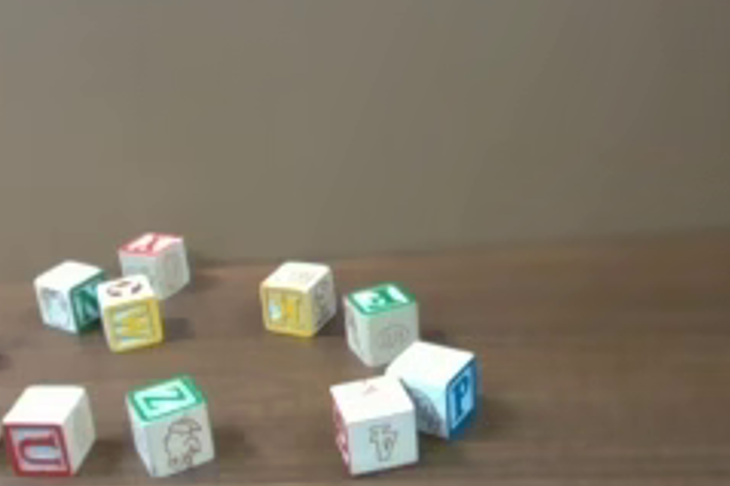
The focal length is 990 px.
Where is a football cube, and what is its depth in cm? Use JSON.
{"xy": [432, 368], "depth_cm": 44.0}
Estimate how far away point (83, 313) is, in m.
0.58
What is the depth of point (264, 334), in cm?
55.2
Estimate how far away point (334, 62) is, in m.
0.59
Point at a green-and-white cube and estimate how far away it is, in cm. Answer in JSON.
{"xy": [166, 405], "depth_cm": 44.0}
